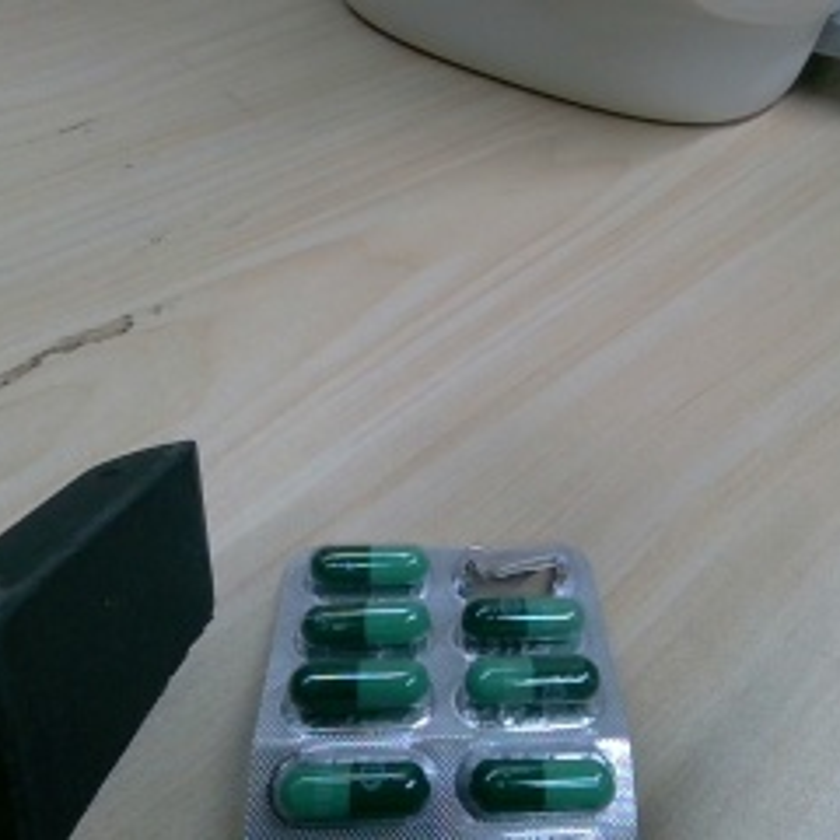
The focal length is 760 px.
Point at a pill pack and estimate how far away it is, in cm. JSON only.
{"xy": [446, 722], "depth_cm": 12.0}
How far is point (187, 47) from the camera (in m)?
0.25
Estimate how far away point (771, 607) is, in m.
0.15
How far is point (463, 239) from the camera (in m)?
0.21
